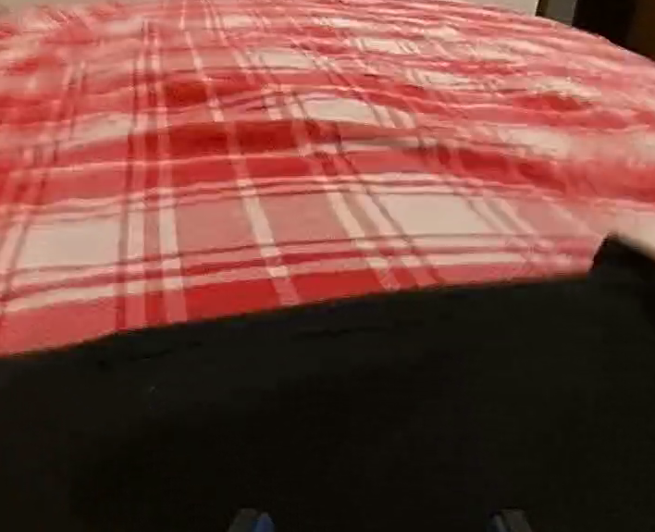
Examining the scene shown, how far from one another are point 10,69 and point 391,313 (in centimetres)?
54.8

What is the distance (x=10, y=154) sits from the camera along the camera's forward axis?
318 mm

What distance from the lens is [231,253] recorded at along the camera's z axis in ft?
0.739

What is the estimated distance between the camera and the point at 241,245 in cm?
23.0

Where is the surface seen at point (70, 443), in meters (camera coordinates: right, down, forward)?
(-0.062, 0.039, 0.120)

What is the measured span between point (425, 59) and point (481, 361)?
0.568m

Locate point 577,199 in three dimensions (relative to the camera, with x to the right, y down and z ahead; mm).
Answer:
(153, -46, 327)

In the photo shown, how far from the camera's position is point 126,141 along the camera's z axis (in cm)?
33.3

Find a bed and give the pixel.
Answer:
(301, 140)

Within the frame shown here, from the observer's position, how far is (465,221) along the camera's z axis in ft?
0.875

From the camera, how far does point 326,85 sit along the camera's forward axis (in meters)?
0.467

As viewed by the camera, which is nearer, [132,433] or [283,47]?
[132,433]

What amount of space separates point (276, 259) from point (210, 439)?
10.5cm

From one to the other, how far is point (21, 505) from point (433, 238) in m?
0.194

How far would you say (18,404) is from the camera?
0.127 m

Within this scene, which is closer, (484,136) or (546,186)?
(546,186)

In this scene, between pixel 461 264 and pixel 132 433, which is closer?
pixel 132 433

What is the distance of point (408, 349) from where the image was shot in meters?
0.157
